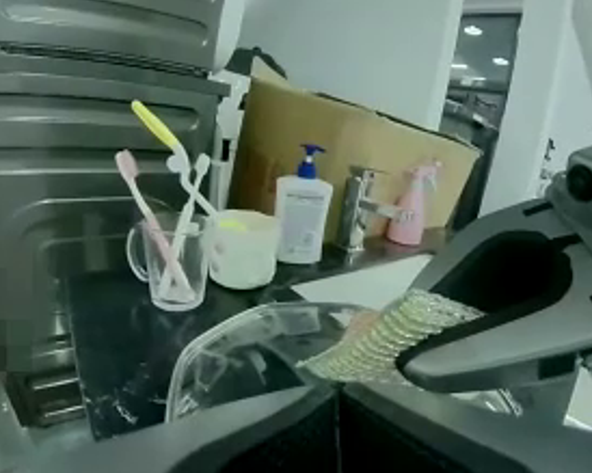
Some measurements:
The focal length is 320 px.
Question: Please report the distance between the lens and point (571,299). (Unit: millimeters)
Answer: about 108 mm

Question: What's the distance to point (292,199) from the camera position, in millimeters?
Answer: about 524 mm

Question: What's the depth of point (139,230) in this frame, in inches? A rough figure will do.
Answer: about 15 in

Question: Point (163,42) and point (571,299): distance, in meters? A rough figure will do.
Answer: about 0.73 m

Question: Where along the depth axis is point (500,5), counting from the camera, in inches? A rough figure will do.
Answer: about 149 in

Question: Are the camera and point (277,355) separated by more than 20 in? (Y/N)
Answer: N

